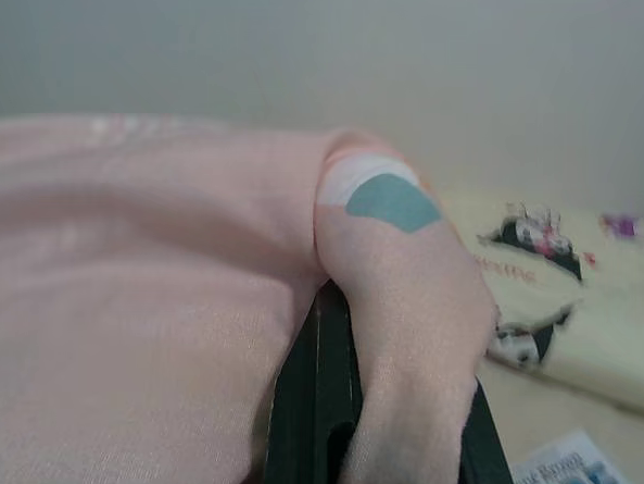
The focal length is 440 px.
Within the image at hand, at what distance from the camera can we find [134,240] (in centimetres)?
11.6

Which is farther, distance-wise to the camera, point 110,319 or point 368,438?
point 110,319

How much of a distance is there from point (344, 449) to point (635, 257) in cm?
105.9

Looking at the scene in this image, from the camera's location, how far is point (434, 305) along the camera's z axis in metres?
0.073

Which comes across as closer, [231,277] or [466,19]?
[231,277]

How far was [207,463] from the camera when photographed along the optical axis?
0.075 metres

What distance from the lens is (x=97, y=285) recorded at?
0.368 feet

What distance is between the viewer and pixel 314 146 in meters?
0.114

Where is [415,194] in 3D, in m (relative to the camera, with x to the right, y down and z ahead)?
(0.020, -0.011, 0.095)

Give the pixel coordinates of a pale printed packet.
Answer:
(572,470)

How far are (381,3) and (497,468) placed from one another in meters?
0.901

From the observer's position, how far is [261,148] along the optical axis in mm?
114

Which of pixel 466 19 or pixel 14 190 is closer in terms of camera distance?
pixel 14 190

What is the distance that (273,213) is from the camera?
0.104 meters

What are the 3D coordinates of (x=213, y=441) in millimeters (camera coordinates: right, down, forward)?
(-19, 35, 78)

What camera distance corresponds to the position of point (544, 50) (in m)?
0.871

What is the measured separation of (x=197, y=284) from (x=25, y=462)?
4.8 cm

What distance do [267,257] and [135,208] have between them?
0.127 feet
